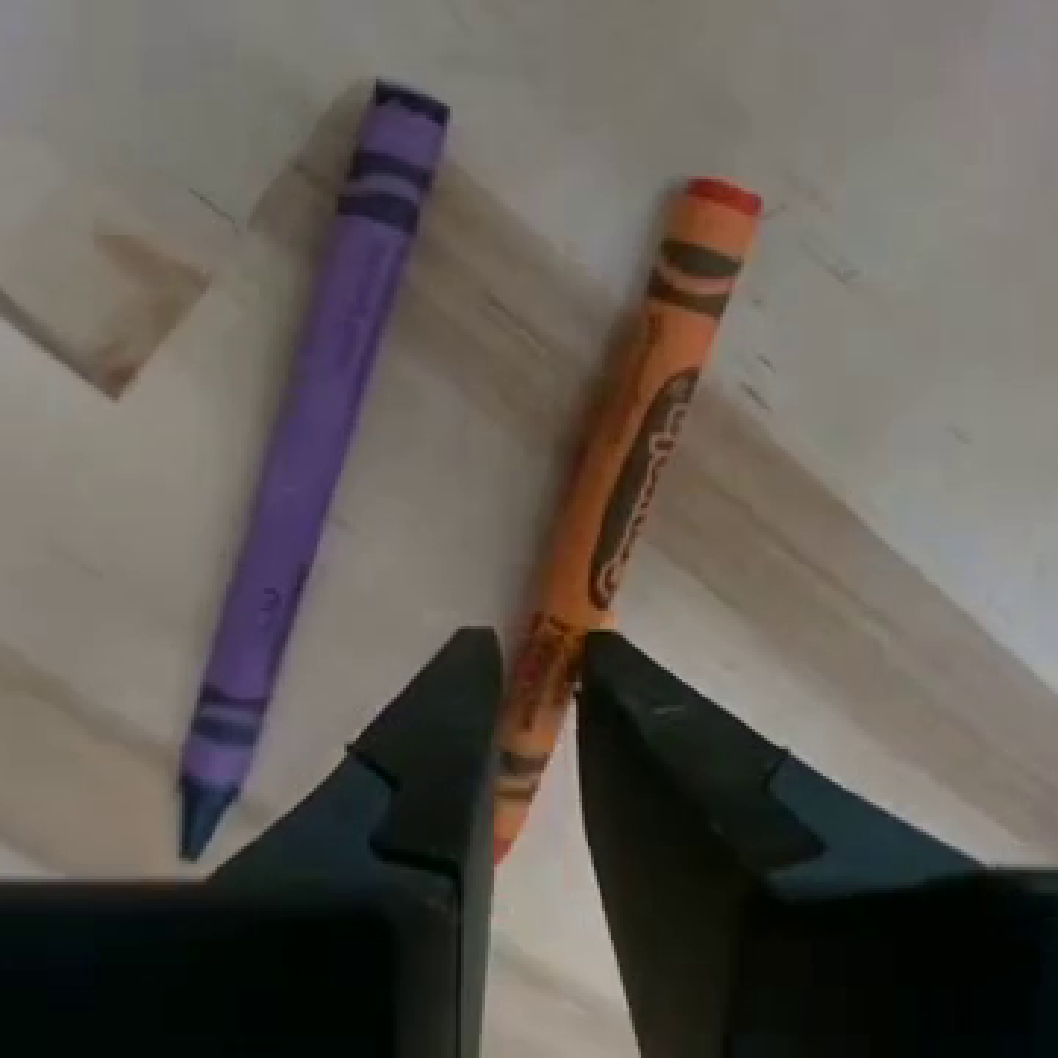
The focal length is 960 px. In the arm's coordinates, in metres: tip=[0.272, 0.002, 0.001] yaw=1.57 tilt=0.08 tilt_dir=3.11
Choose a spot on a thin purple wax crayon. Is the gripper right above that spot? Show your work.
Thin purple wax crayon: at (301, 483)
Spot straight below the gripper: (554, 676)
Offset right in the image ≈ -0.029 m
Offset up in the image ≈ 0.023 m
Image right, in the arm's axes = (cos(yaw), sin(yaw)) = (cos(1.57), sin(1.57)) = (0.001, 1.000)
Image up, in the arm's axes = (-sin(yaw), cos(yaw)) = (-1.000, 0.001)
Move = offset right · image right + offset up · image up = -0.029 · (0.001, 1.000) + 0.023 · (-1.000, 0.001) = (-0.023, -0.029) m
Goal = tip + move = (0.272, 0.002) + (-0.023, -0.029) = (0.249, -0.027) m
Distance to move = √((-0.023)² + (-0.029)²) = 0.037 m
Lined up (within 0.02 m)? 0.037 ≥ 0.02, so no
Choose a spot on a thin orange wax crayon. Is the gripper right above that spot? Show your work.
Thin orange wax crayon: at (624, 480)
Spot straight below the gripper: (554, 676)
Offset right in the image ≈ 0.007 m
Offset up in the image ≈ 0.024 m
Image right, in the arm's axes = (cos(yaw), sin(yaw)) = (cos(1.57), sin(1.57)) = (0.001, 1.000)
Image up, in the arm's axes = (-sin(yaw), cos(yaw)) = (-1.000, 0.001)
Move = offset right · image right + offset up · image up = 0.007 · (0.001, 1.000) + 0.024 · (-1.000, 0.001) = (-0.024, 0.007) m
Goal = tip + move = (0.272, 0.002) + (-0.024, 0.007) = (0.248, 0.009) m
Distance to move = √((-0.024)² + 0.007²) = 0.025 m
Lined up (within 0.02 m)? 0.025 ≥ 0.02, so no
